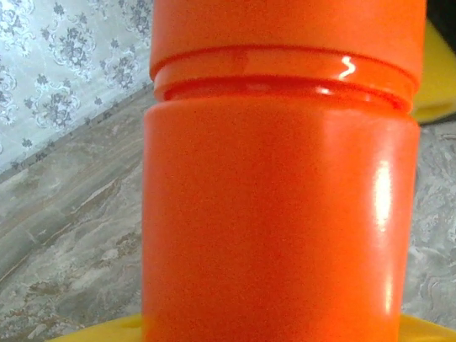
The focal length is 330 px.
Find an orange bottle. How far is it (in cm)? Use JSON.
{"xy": [282, 132], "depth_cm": 4.7}
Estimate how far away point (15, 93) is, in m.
0.398
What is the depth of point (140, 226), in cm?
37.9
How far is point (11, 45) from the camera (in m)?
0.373
